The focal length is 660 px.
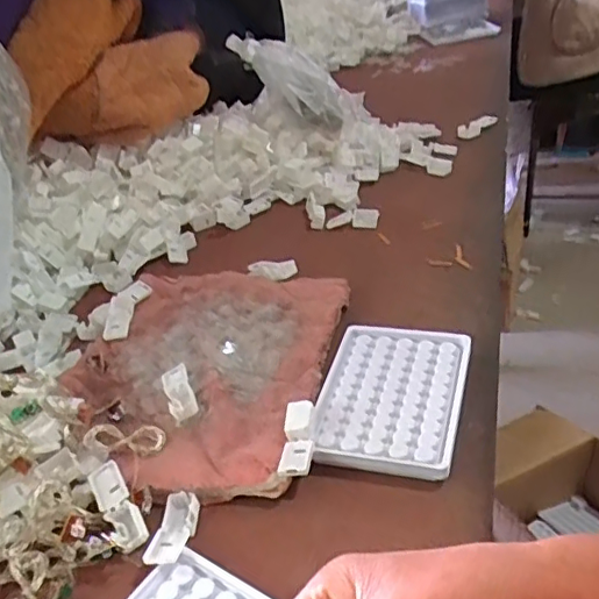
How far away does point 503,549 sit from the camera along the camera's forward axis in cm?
26.2

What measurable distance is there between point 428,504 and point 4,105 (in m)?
0.518

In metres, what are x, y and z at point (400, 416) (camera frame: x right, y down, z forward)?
(0.067, 0.078, 0.436)

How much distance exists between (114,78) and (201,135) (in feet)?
0.380

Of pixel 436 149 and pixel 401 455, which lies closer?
pixel 401 455

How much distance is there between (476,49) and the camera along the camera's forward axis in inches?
42.50

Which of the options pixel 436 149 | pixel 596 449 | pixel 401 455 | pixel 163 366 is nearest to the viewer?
pixel 401 455

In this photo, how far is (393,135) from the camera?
2.670 feet

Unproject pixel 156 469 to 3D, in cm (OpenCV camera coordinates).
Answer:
(-9.3, 11.1, 42.8)

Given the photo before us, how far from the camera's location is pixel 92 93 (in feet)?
2.312

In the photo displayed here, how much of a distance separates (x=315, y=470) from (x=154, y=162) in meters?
0.464

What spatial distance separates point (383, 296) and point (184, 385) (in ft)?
0.630

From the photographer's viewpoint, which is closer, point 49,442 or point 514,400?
point 49,442

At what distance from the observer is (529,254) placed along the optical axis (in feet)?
5.660

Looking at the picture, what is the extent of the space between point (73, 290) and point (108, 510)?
301 millimetres

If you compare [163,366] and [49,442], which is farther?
[163,366]

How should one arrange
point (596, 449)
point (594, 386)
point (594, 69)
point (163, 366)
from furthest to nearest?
point (594, 69)
point (594, 386)
point (596, 449)
point (163, 366)

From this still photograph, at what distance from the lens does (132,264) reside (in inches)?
26.64

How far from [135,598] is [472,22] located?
1.168 metres

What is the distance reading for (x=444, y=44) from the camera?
1.131 metres

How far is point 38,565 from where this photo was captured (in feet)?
1.255

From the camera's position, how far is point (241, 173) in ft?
2.519

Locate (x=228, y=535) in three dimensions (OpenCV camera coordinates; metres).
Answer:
(-0.043, 0.142, 0.394)
